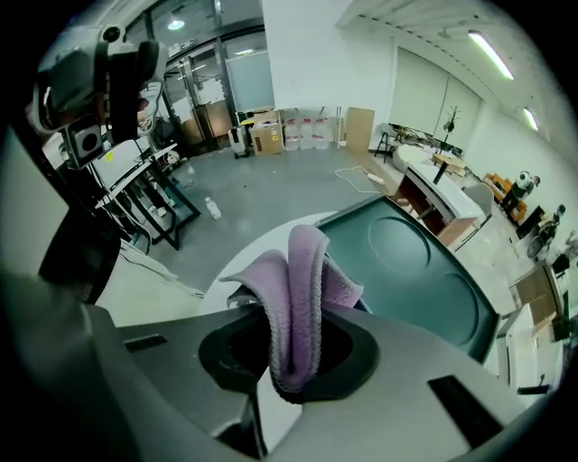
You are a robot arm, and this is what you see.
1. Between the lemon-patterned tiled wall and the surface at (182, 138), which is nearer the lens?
can't see any lemon-patterned tiled wall
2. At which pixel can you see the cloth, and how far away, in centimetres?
(298, 298), 8 centimetres
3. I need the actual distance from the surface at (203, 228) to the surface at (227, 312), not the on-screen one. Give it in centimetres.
approx. 140 centimetres
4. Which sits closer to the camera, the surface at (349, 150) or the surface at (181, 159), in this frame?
the surface at (349, 150)
